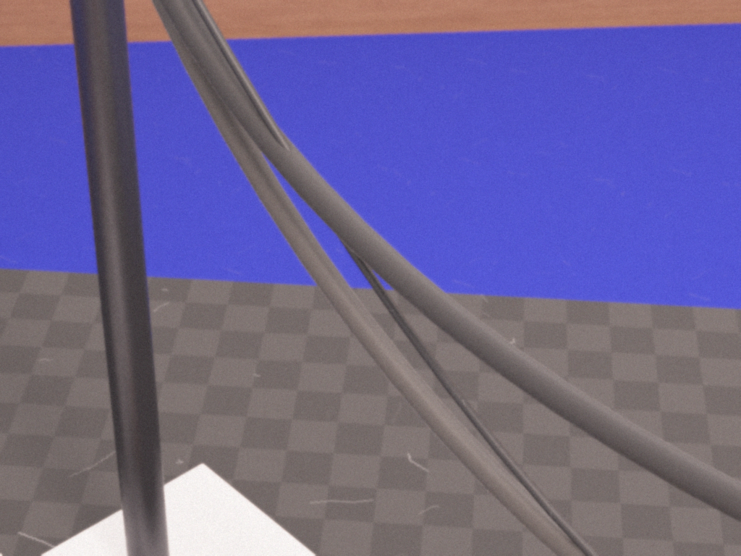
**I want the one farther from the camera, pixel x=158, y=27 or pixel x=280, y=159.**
Pixel x=158, y=27.

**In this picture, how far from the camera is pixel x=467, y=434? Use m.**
0.52 m.

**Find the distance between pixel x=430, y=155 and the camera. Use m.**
2.83 m.

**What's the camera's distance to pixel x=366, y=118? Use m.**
2.93 m.

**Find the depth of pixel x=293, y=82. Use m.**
3.02 m.

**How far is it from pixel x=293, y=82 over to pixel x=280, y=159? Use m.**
2.52 m.

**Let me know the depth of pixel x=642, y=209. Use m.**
2.70 m.

